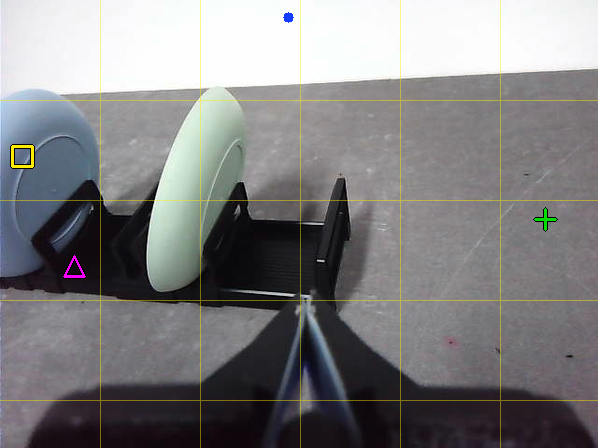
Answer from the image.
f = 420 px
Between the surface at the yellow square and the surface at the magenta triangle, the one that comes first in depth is the surface at the yellow square.
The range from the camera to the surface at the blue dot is 72.0 centimetres.
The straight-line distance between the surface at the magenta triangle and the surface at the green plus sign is 51.8 centimetres.
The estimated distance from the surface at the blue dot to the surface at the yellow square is 49.7 centimetres.
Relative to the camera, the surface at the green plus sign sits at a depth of 44.8 centimetres.
